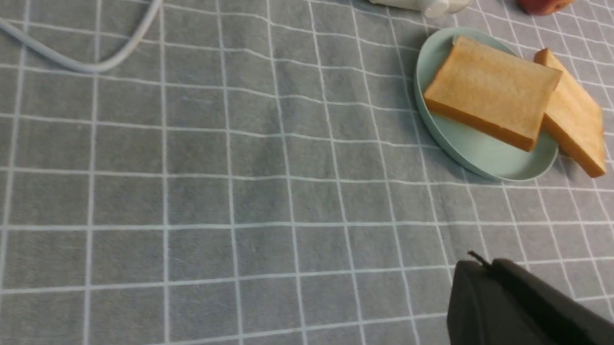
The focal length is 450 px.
Out of pixel [443, 125] and pixel [519, 319], closest to the camera is pixel [519, 319].
The depth of pixel [411, 112] is 46.8 cm.
Looking through the camera, pixel [25, 65] is about 31.4 cm away.
Comparing how far pixel [584, 292] and pixel [78, 41] are from the camera, the farther is pixel [584, 292].
A string stretched from pixel [519, 319] to pixel [78, 41] would measure 35.2 cm.
Straight-line distance, pixel [25, 65] to pixel [411, 112]: 34.2 cm.
The photo places pixel [370, 43] at a depth of 48.2 cm.
